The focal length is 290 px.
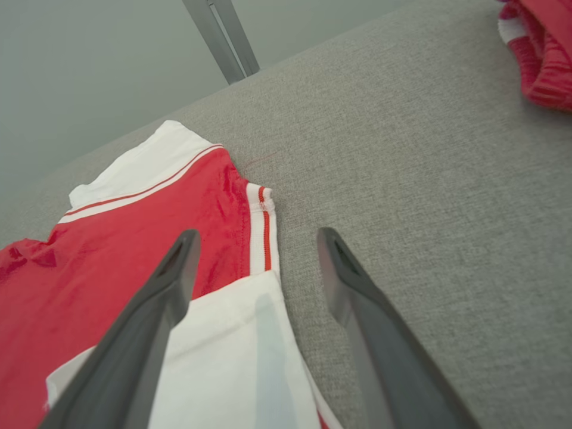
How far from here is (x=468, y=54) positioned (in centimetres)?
20.6

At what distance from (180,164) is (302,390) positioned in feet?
0.618

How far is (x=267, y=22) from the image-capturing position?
0.535 meters

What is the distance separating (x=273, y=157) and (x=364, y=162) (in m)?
0.063

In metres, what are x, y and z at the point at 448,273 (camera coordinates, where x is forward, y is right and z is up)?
(0.130, 0.067, -0.024)

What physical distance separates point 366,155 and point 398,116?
36mm

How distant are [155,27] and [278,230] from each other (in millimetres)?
546

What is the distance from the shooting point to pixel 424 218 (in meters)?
0.147

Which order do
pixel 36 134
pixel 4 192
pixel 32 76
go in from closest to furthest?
pixel 32 76 < pixel 36 134 < pixel 4 192

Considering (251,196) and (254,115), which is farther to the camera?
(254,115)

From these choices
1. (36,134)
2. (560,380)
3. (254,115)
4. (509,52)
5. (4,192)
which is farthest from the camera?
(4,192)

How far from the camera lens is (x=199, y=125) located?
284mm

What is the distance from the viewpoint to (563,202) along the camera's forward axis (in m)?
0.132

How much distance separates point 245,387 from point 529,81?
20.7 cm

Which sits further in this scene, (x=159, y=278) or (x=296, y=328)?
(x=296, y=328)

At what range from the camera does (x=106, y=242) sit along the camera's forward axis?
20.1cm

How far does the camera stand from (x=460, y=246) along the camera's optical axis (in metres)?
0.135

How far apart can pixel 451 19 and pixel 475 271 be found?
21.6 centimetres

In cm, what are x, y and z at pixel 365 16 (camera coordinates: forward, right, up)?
(54.4, 14.4, 35.8)

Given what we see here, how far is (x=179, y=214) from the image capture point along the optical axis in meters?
0.194

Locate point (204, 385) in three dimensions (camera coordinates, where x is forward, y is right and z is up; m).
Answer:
(0.125, -0.036, -0.076)

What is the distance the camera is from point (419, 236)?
14.3 cm

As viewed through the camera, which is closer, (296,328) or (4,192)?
(296,328)
